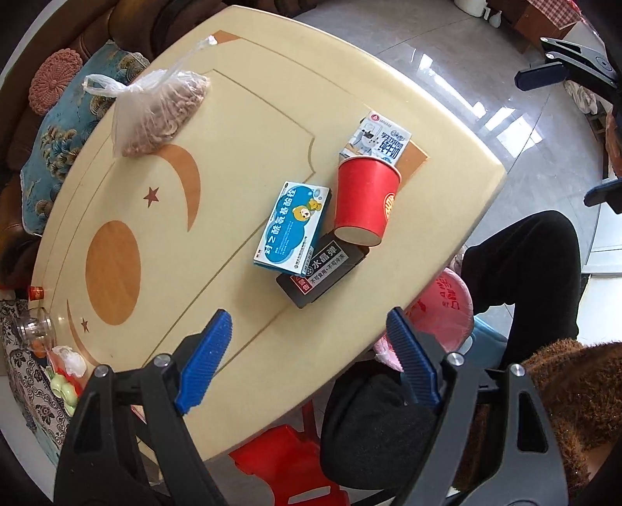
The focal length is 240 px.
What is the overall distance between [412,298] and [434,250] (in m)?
0.072

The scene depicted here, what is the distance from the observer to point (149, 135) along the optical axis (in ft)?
1.016

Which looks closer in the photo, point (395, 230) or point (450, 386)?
point (450, 386)

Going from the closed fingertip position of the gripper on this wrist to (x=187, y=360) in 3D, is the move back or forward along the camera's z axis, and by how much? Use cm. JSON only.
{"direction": "back", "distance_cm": 5.6}

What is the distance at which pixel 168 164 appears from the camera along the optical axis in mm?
336

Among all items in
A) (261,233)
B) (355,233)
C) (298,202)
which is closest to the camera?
(355,233)

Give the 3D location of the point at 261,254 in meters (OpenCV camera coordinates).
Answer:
(-0.058, 0.005, 0.274)

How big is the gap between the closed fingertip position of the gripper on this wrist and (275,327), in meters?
0.196

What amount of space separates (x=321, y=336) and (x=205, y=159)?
31.4 centimetres

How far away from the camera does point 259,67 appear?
1.103ft

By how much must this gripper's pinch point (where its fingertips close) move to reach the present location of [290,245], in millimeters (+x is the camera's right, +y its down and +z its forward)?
(-23, -41, 137)

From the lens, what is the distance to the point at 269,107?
0.328 metres

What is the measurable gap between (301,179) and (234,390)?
32.8 cm

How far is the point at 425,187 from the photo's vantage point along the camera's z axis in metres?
0.304

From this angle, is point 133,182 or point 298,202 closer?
point 298,202

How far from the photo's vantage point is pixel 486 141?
2.450ft

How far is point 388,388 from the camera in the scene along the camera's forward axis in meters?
0.445

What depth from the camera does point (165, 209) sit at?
1.086ft

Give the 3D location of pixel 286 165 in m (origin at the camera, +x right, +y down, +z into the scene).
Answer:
(-0.035, -0.119, 0.320)

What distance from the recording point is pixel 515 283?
1.322 ft

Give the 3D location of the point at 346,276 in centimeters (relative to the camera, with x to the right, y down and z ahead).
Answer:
(4.5, 3.3, 30.5)

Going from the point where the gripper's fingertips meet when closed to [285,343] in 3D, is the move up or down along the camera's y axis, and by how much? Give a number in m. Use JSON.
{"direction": "down", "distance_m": 0.092}

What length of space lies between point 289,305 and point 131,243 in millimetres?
302

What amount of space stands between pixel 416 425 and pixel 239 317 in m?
0.384

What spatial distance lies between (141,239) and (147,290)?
0.287ft

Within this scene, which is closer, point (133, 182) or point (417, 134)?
point (417, 134)

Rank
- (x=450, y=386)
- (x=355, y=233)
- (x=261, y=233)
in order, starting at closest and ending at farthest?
1. (x=450, y=386)
2. (x=355, y=233)
3. (x=261, y=233)
